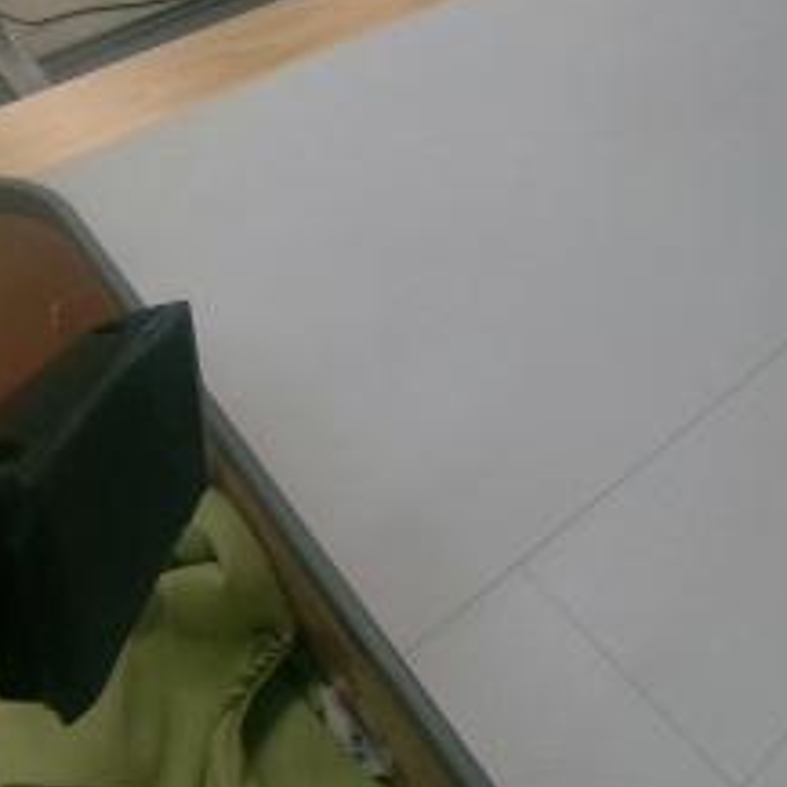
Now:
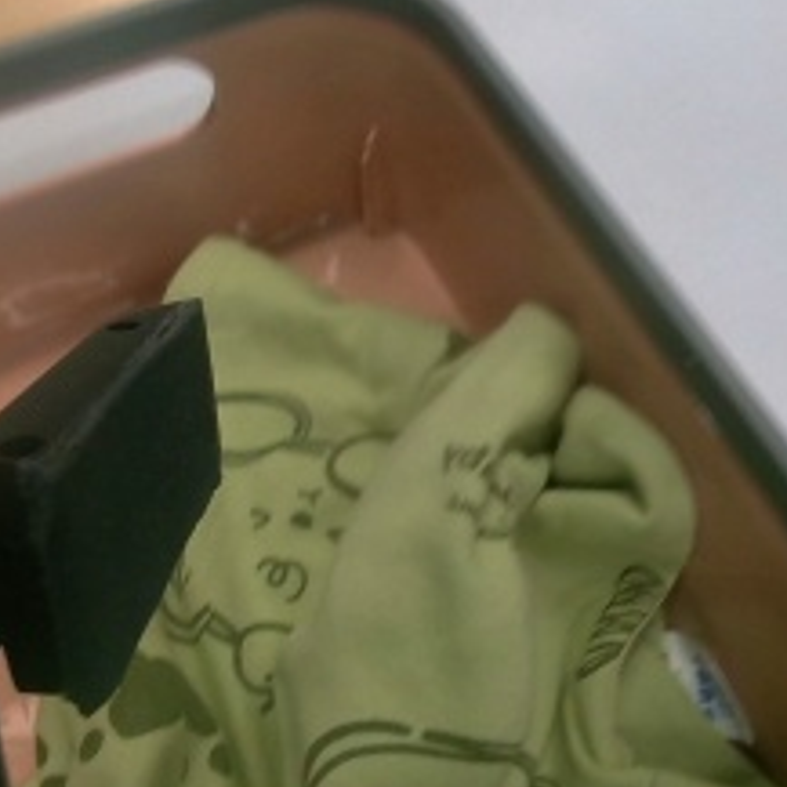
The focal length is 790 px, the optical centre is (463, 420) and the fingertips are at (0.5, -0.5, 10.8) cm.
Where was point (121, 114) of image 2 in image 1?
out of view
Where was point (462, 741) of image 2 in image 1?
out of view
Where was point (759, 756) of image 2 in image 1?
out of view
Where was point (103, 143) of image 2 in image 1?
out of view
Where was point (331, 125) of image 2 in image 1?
[17, 302]
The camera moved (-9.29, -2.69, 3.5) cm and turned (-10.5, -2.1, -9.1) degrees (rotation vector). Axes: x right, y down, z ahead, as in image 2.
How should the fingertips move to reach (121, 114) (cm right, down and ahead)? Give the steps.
In image 1: out of view, so can't triangulate
Estimated depth ≈ 20.6 cm
Right of the camera = (x - centre x) · depth / focal length = (121 - 463) · 20.6 / 790 = -8.9 cm
Down from the camera = (y - centre y) · depth / focal length = (114 - 420) · 20.6 / 790 = -8.0 cm
From the fingertips = (right, down, depth) - fingertips = (-8.9, -8.0, 20.6) - (0.5, -0.5, 10.8) = (-9.4, -7.5, 9.8) cm
Would closing now pinch that exact spot? no
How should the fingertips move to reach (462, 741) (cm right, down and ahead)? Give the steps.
In image 1: out of view, so can't triangulate
Estimated depth ≈ 14.6 cm
Right of the camera = (x - centre x) · depth / focal length = (462 - 463) · 14.6 / 790 = 0.0 cm
Down from the camera = (y - centre y) · depth / focal length = (741 - 420) · 14.6 / 790 = 5.9 cm
From the fingertips = (right, down, depth) - fingertips = (0.0, 5.9, 14.6) - (0.5, -0.5, 10.8) = (-0.5, 6.4, 3.8) cm
Would closing now pinch that exact spot? no
